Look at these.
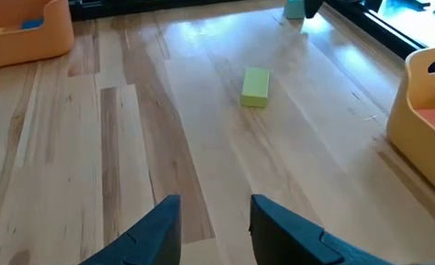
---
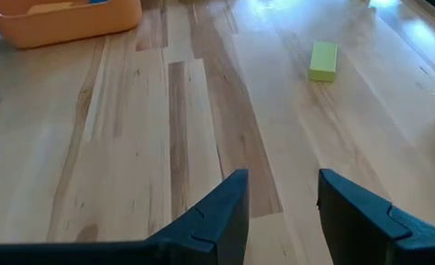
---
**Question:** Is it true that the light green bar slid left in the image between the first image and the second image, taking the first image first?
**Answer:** no

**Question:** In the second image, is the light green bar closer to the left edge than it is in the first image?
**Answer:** no

